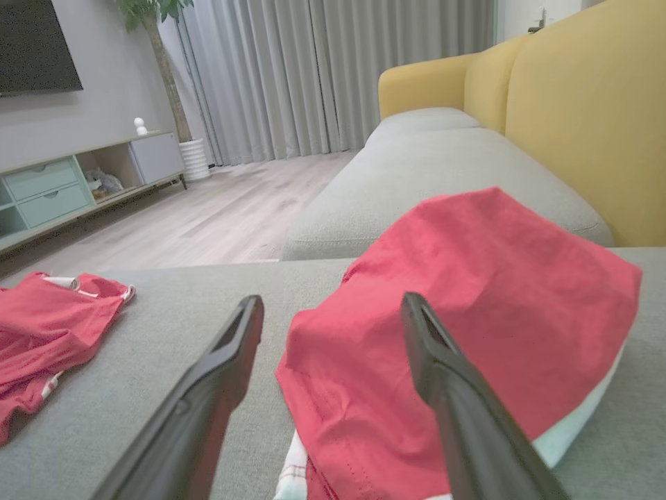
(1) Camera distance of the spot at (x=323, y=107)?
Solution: The camera is 351.0 centimeters from the spot at (x=323, y=107).
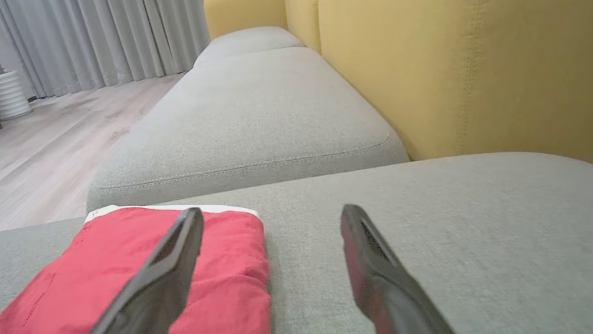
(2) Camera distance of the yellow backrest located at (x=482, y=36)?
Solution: The camera is 47.1 centimeters from the yellow backrest located at (x=482, y=36).
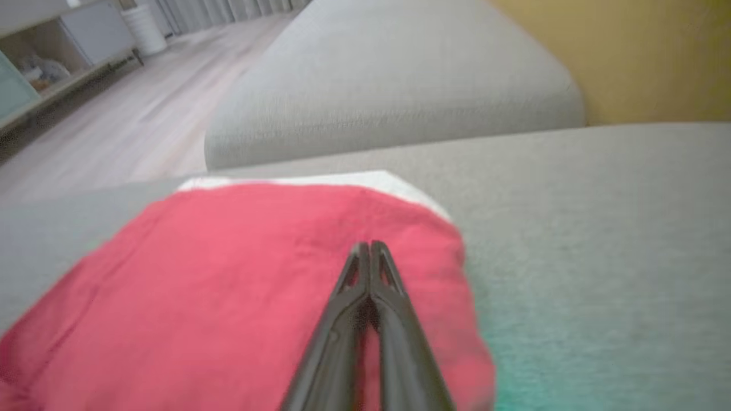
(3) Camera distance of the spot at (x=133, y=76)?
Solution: The camera is 203.2 centimeters from the spot at (x=133, y=76).
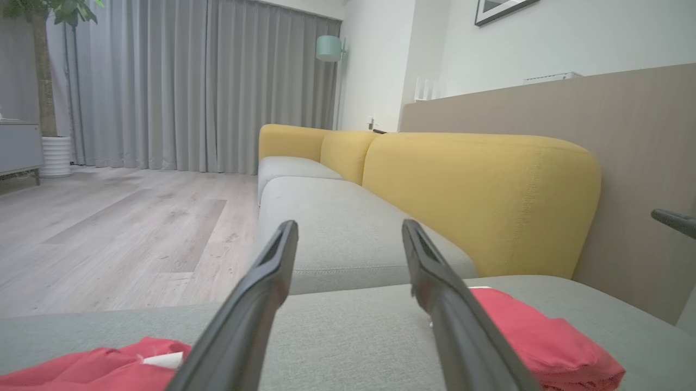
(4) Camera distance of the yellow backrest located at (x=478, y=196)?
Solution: The camera is 79.0 centimeters from the yellow backrest located at (x=478, y=196).
